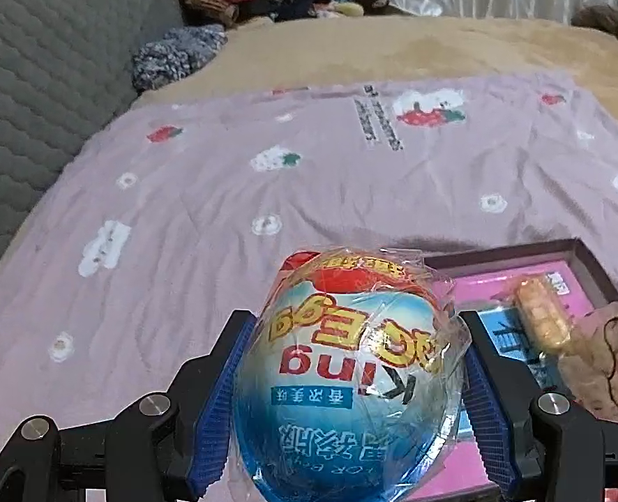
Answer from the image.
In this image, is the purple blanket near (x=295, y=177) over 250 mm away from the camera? yep
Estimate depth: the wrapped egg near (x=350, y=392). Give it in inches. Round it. 3 in
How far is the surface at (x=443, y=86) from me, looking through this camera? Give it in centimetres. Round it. 78 cm
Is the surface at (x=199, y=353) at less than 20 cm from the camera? nope
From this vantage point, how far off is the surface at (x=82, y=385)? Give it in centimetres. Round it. 36 cm
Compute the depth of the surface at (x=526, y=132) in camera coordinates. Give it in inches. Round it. 24 in
